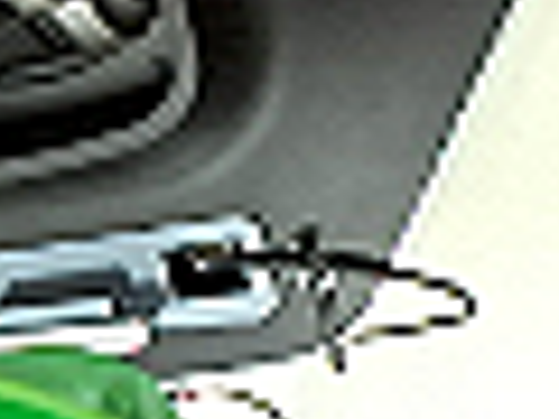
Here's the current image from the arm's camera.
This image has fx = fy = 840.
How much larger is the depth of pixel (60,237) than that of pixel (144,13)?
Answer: Roughly 83 millimetres.
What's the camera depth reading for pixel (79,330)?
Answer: Roughly 413 millimetres.
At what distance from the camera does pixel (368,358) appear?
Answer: Roughly 795 millimetres.
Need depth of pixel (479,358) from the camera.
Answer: Roughly 774 millimetres.
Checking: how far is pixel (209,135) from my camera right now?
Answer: Roughly 391 millimetres.
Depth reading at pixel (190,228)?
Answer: Roughly 407 millimetres.
